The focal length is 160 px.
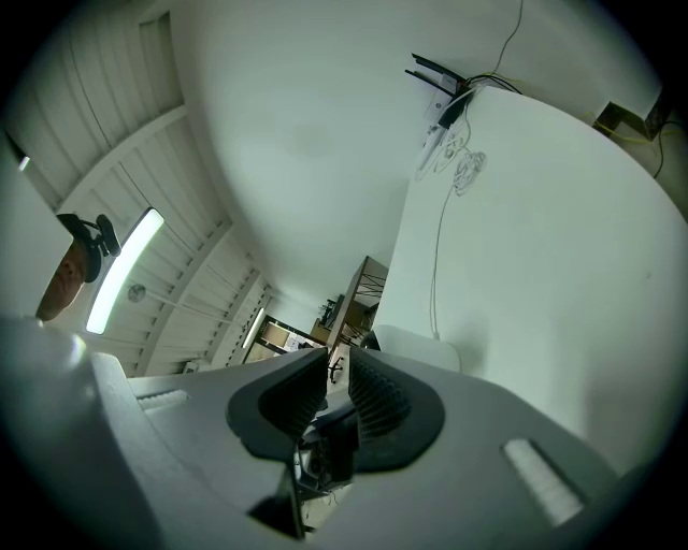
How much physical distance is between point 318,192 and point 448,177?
1009 millimetres

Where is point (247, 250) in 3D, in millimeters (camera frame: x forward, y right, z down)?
(2878, -1835, -363)

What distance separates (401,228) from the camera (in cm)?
65.1

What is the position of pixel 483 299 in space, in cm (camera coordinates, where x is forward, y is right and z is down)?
(15.3, 16.5, 3.5)

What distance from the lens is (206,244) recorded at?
1.870 m

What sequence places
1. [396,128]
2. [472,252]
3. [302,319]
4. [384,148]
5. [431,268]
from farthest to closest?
[302,319] → [384,148] → [396,128] → [431,268] → [472,252]

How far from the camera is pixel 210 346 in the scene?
8.895 feet

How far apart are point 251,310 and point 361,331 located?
10.065 ft

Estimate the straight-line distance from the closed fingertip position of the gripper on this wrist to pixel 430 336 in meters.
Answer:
0.191

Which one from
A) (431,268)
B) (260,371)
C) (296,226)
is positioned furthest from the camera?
(296,226)

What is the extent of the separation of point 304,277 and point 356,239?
165.1cm

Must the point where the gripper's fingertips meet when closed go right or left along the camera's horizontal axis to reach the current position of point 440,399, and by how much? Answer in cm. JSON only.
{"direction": "right", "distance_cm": 4.7}

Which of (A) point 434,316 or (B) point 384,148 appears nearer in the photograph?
(A) point 434,316

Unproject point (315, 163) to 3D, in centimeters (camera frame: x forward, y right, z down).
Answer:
(96.2, -17.9, -70.5)

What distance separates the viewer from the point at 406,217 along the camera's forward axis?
2.061 ft

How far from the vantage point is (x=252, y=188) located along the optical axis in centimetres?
136.7

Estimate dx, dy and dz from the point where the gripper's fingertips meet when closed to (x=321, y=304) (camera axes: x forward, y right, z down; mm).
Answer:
(3940, -514, 839)

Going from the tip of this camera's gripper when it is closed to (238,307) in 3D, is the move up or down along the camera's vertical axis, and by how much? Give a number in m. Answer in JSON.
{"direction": "down", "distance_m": 0.800}

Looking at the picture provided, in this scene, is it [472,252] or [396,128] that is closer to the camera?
[472,252]

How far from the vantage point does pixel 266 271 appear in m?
3.480

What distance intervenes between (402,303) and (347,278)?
6.174ft

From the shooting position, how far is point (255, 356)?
12.551 feet

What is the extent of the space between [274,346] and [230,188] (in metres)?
3.864

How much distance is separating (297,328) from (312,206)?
3.674m

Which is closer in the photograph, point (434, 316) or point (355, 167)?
point (434, 316)

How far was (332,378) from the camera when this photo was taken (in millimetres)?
3304

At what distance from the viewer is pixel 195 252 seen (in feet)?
5.782
